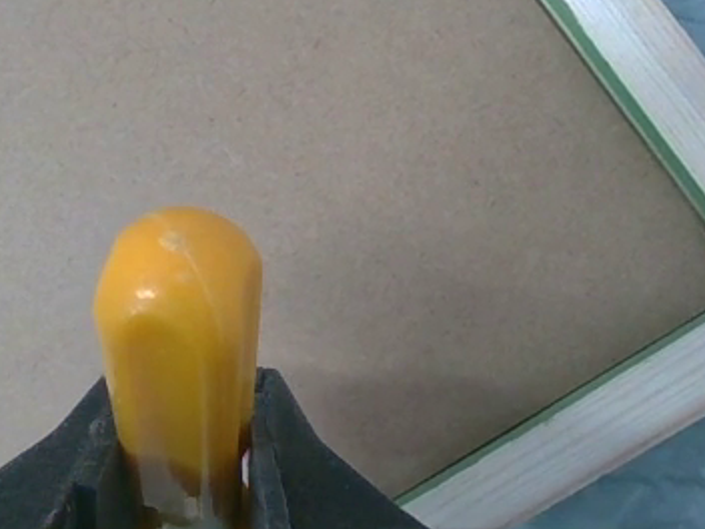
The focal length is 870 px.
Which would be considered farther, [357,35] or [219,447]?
[357,35]

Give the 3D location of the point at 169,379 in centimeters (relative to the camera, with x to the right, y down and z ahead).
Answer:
(-2.2, 1.3, 10.0)

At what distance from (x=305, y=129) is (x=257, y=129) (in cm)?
1.1

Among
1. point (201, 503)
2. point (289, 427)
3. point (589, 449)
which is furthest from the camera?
point (589, 449)

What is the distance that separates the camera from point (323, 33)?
206mm

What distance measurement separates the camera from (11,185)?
0.688 ft

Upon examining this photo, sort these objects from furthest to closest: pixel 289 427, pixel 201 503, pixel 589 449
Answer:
pixel 589 449 → pixel 289 427 → pixel 201 503

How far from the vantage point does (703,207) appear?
198 mm

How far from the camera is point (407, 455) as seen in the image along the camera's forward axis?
200 millimetres

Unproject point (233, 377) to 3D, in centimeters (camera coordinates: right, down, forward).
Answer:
(-1.5, 1.4, 10.5)

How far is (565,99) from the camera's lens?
20.1 centimetres

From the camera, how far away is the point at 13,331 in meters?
0.208

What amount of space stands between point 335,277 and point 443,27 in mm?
62

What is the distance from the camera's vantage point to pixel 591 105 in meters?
0.200

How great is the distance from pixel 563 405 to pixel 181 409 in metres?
0.117

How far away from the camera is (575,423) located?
0.197 m

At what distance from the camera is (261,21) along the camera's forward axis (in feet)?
0.678

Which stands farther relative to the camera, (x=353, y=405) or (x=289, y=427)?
(x=353, y=405)

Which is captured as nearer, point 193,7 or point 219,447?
point 219,447

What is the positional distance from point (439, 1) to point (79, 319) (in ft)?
0.373

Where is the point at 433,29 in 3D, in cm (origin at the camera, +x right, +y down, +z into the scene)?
(1.7, -5.4, 20.4)

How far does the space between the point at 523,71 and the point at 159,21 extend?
0.087 meters

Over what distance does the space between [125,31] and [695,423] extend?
15.8 centimetres
